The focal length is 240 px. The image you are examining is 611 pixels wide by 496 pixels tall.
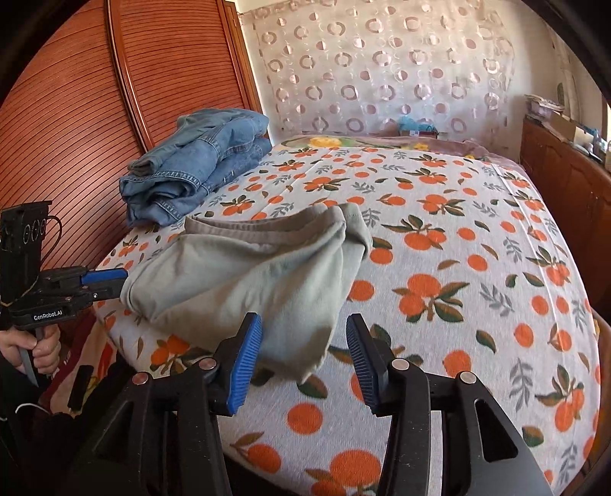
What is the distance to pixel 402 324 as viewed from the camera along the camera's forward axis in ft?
0.501

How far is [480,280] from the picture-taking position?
15.8 cm

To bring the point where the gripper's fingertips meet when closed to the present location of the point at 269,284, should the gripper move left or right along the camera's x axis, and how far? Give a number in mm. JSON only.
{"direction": "left", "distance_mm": 23}

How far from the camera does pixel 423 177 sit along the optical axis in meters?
0.293

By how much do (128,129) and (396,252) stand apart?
97.2 cm

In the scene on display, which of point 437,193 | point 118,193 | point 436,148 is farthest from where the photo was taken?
point 436,148

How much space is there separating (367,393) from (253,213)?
0.272 metres

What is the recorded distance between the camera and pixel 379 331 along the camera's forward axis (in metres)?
0.153

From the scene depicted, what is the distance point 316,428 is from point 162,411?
9.0 cm

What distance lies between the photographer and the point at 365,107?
1679 millimetres

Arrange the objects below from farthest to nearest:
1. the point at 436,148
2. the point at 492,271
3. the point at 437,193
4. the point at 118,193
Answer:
the point at 436,148 > the point at 118,193 > the point at 437,193 > the point at 492,271

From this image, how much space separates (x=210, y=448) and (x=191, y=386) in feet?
0.088

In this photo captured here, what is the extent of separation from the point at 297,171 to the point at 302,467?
1.279 ft

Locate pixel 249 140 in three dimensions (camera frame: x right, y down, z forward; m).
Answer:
(-0.100, -0.230, 0.399)

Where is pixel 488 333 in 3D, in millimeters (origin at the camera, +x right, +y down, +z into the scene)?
(133, 50, 127)

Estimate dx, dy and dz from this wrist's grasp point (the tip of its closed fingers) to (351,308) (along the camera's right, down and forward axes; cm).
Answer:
(3.5, -0.3, 4.3)

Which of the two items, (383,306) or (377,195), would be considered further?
(377,195)

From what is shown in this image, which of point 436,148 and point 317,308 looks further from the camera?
point 436,148

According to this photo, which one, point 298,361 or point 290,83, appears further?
point 290,83

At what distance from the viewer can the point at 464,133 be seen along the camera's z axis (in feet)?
4.714

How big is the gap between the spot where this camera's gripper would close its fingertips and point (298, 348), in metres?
0.013

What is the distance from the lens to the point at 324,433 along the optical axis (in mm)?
112

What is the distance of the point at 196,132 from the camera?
335 millimetres

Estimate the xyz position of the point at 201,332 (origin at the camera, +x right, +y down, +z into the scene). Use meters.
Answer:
(-0.076, 0.052, 0.164)

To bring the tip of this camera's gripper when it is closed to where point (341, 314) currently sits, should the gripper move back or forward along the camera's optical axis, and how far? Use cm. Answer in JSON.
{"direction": "forward", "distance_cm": 4.1}

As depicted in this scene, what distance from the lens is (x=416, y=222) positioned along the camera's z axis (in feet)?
0.741

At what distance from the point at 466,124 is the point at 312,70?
1.393 m
